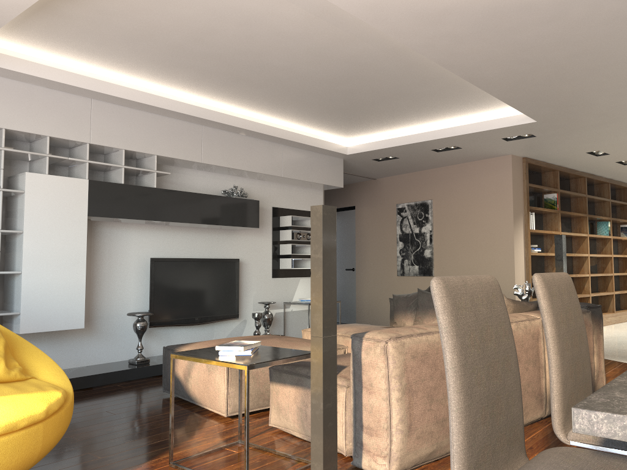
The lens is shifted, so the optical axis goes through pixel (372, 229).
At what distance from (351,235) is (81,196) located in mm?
5454

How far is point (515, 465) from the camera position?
149 cm

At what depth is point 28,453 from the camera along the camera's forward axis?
230 cm

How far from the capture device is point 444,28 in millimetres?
3415

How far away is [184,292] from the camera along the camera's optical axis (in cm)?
566

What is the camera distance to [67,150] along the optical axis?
4903mm

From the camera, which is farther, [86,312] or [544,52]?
[86,312]

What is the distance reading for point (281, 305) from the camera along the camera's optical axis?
6907mm

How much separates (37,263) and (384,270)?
5.45 metres

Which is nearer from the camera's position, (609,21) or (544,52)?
(609,21)

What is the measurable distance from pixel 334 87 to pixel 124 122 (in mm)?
1965

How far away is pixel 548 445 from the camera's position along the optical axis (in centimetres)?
298

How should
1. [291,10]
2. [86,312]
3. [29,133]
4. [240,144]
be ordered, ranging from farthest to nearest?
[240,144], [86,312], [29,133], [291,10]

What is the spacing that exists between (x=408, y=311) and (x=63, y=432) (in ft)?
9.95

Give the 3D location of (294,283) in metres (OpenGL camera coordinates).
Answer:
(-1.03, -0.71, -7.12)

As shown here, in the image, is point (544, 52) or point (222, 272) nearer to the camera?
point (544, 52)

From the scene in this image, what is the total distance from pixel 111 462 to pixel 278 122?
4266mm

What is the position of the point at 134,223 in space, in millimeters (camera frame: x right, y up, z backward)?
(-2379, 66, -5376)

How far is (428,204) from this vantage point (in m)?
8.24

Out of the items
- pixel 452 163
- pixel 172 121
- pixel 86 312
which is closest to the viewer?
pixel 86 312

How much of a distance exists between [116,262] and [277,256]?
6.84 feet

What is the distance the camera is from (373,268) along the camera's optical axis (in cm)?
912

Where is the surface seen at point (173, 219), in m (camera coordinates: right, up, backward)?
(-1.97, 0.10, -5.32)
